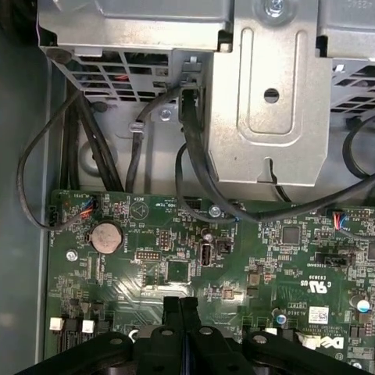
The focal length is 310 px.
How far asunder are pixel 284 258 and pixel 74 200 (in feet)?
0.48

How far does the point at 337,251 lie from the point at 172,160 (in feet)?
0.42

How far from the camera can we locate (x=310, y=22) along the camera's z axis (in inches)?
5.06

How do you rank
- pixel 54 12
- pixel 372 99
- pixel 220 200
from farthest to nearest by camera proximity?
pixel 372 99, pixel 220 200, pixel 54 12

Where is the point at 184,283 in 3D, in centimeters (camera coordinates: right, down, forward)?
(-0.2, 6.5, 20.8)

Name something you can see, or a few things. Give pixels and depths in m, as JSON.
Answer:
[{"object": "coin battery", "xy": [106, 237], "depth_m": 0.198}]

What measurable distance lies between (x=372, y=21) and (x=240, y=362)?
0.14 meters

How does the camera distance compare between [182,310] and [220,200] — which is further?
[220,200]

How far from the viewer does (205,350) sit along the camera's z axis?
0.10 meters

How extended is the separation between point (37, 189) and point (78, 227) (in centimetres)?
3.6

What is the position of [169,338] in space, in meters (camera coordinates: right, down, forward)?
(-0.006, 0.052, 0.106)

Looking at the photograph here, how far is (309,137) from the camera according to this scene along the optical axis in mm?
129

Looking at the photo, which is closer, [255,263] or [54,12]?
[54,12]

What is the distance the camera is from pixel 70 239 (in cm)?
20.3

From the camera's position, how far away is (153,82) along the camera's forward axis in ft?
0.56

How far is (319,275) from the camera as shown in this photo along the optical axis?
0.21 metres

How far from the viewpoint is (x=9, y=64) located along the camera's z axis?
0.14 meters

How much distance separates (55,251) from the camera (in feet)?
0.66
